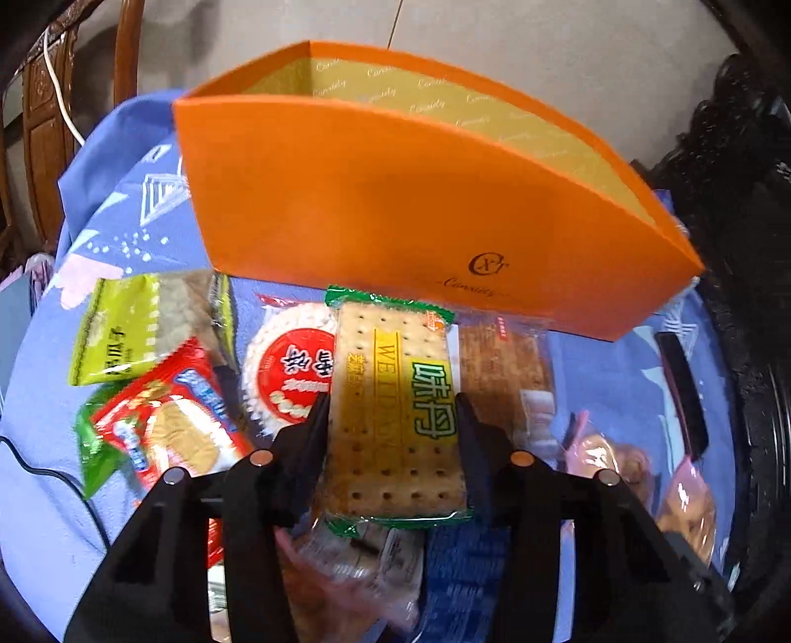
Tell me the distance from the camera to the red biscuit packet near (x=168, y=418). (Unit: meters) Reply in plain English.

Looks like 0.090 m.

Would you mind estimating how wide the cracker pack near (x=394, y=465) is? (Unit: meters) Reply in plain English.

Approximately 0.045 m.

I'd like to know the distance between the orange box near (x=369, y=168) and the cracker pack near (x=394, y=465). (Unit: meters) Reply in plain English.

Looks like 0.109 m.

